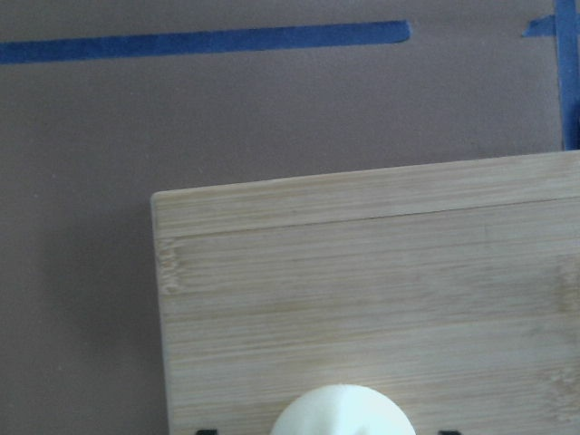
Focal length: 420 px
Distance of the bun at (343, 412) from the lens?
Close to 0.144 metres.
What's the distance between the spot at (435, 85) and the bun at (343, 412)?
Best guess: 0.143 metres.
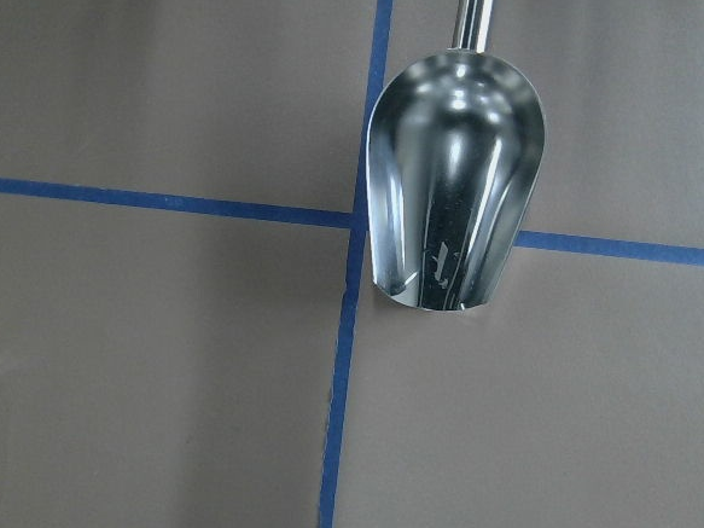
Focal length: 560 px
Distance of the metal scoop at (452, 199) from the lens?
Close to 0.316 metres.
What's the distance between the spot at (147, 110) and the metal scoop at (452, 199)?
Best guess: 0.207 metres.
